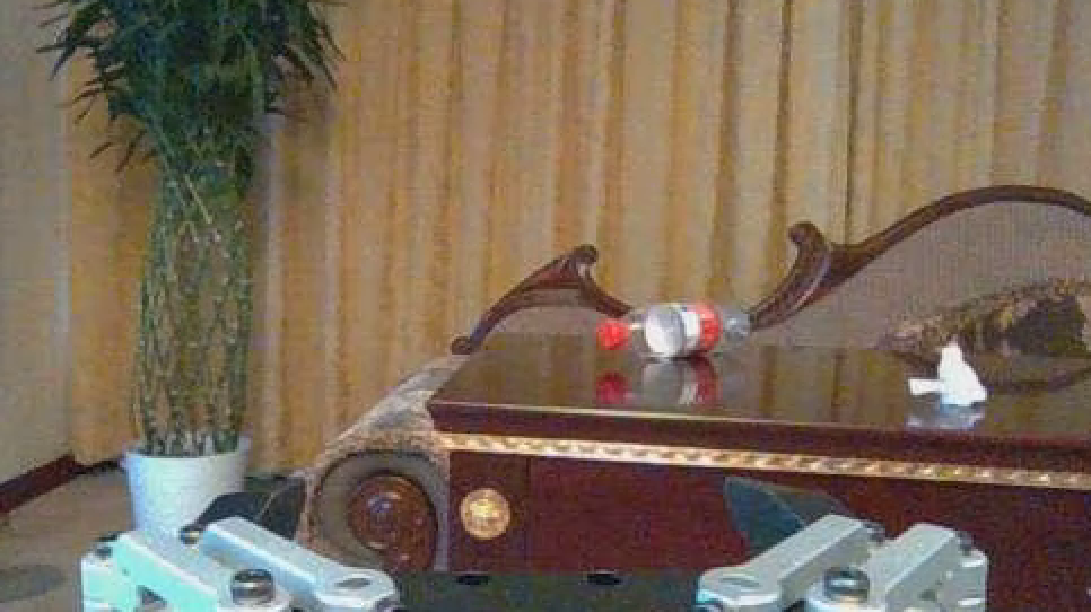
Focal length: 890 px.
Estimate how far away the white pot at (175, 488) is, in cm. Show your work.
True span ≈ 28.2 cm
Edges: (131, 495), (243, 479)
Apparent span = √((243 − 131)² + (495 − 479)²) = 113 px
Depth = focal length × true span ÷ apparent span = 890 × 28.2 ÷ 113 = 222.1 cm
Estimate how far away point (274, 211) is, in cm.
298.6
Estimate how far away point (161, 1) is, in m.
2.133
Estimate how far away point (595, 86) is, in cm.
282.2
